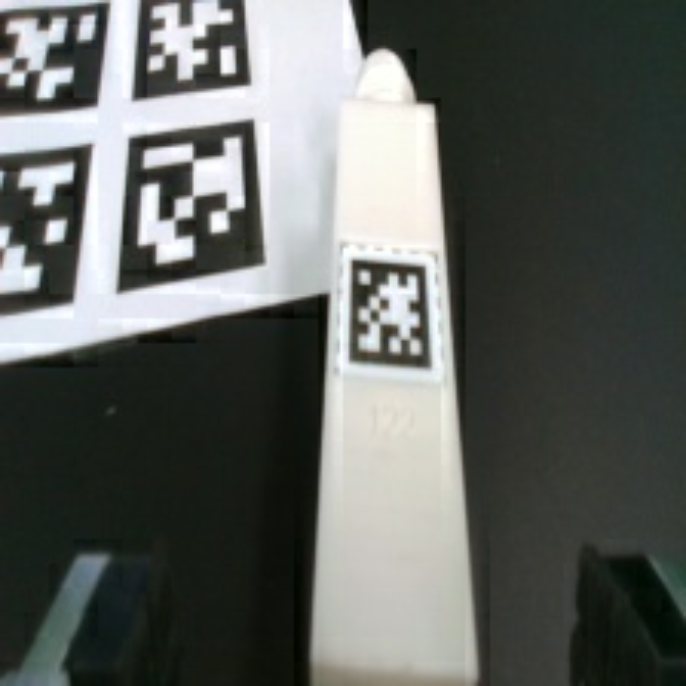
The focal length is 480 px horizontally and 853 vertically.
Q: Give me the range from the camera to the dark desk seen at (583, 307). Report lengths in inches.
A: 6.5 in.
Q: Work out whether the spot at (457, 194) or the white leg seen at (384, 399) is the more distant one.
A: The spot at (457, 194).
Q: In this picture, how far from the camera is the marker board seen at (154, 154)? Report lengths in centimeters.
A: 18.6 cm.
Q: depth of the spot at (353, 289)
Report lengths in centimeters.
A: 12.3 cm.
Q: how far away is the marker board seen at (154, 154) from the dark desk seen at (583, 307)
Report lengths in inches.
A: 6.2 in.
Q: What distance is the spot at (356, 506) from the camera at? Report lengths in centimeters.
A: 9.9 cm.
